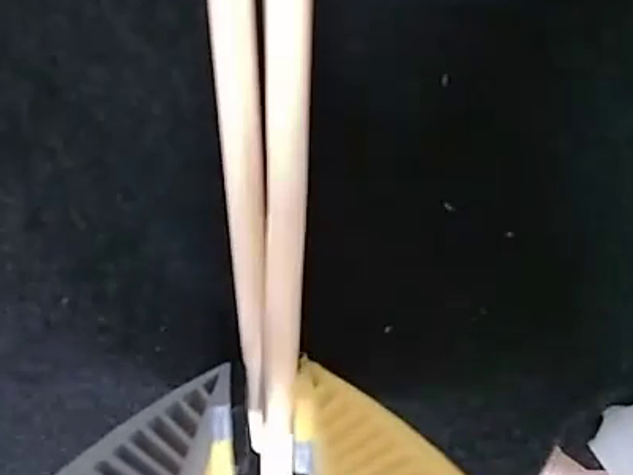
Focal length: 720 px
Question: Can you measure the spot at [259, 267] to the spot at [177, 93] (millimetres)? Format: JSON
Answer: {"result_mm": 30}

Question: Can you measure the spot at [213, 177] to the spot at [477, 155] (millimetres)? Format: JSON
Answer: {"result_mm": 40}

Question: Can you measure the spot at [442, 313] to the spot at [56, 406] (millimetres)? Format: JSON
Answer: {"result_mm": 69}

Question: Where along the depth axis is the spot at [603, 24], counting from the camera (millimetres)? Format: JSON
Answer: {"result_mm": 106}

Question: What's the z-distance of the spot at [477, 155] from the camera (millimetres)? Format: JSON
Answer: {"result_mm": 112}

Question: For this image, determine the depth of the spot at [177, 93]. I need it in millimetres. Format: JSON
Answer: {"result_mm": 102}

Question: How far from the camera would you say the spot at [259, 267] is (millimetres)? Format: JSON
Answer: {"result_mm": 114}

